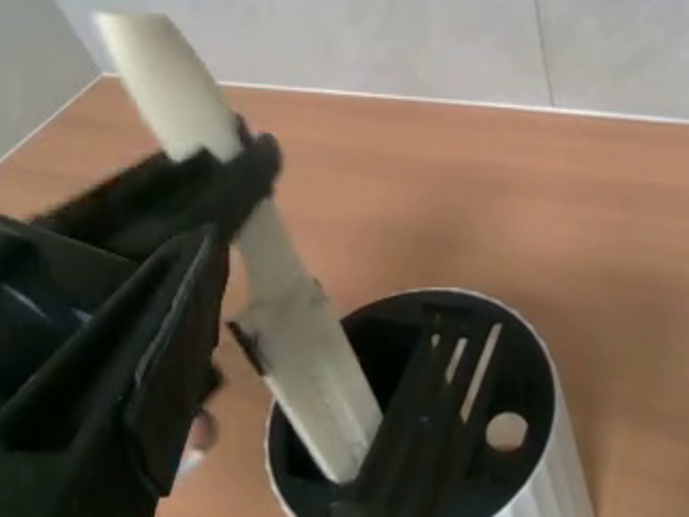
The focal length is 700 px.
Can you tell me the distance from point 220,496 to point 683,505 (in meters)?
0.360

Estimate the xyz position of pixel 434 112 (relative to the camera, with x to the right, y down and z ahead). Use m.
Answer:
(0.116, -0.186, 0.878)

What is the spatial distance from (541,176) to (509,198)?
4.5 centimetres

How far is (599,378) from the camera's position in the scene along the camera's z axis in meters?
0.540

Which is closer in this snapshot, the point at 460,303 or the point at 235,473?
the point at 460,303

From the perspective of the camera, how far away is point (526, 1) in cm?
69.3

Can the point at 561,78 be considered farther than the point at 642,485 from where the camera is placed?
Yes

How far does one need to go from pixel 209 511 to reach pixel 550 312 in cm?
33.0

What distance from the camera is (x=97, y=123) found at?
117.9cm

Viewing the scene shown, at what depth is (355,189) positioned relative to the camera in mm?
824

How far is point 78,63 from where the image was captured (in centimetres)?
118.2

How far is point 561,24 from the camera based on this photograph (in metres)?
0.690

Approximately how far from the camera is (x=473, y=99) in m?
0.841

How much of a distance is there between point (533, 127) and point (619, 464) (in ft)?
1.422

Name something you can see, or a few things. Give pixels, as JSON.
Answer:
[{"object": "long cream handle", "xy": [265, 284]}]

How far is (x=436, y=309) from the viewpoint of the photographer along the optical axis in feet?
1.238

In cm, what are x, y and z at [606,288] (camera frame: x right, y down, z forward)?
(23.4, 2.6, 59.8)

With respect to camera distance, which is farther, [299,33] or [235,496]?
[299,33]
